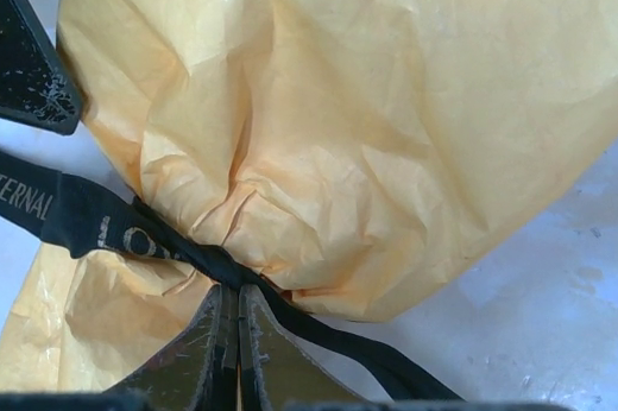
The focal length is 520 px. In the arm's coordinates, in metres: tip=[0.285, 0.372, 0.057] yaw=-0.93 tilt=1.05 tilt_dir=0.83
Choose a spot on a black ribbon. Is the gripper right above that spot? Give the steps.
Black ribbon: at (49, 201)
Spot straight below the gripper: (273, 297)
Offset right in the image ≈ -0.084 m
Offset up in the image ≈ 0.036 m
Image right, in the arm's axes = (cos(yaw), sin(yaw)) = (cos(-0.93), sin(-0.93)) = (0.598, -0.802)
Image up, in the arm's axes = (-sin(yaw), cos(yaw)) = (0.802, 0.598)
Move = offset right × image right + offset up × image up = -0.084 × (0.598, -0.802) + 0.036 × (0.802, 0.598) = (-0.021, 0.089) m
New position = tip + move = (0.285, 0.372) + (-0.021, 0.089) = (0.264, 0.461) m
Length of the move = √((-0.021)² + 0.089²) = 0.091 m
Lined up (within 0.02 m)? 0.091 ≥ 0.02, so no
